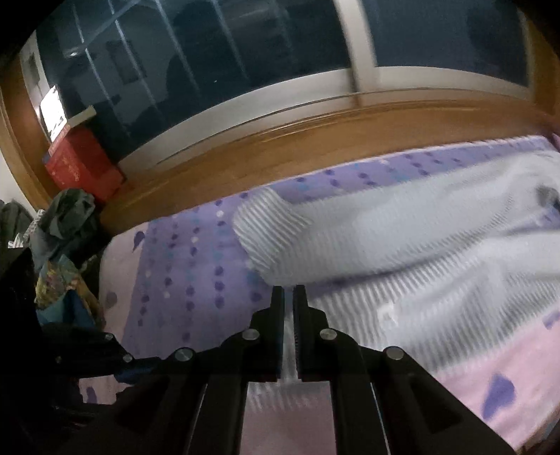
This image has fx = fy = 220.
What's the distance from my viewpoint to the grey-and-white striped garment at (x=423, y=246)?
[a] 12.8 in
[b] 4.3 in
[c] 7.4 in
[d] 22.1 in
c
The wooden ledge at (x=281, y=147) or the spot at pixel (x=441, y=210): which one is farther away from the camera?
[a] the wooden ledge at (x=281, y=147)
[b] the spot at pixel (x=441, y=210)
a
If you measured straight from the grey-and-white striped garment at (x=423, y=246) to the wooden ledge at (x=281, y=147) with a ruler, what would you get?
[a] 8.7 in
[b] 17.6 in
a
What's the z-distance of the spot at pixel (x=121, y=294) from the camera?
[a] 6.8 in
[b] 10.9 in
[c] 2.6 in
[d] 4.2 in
b
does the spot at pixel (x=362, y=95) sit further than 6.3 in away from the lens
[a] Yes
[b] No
a
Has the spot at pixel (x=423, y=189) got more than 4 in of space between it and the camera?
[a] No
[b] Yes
b
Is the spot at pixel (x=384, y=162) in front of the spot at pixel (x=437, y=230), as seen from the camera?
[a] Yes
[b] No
b
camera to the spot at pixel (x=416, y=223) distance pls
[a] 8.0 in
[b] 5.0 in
a
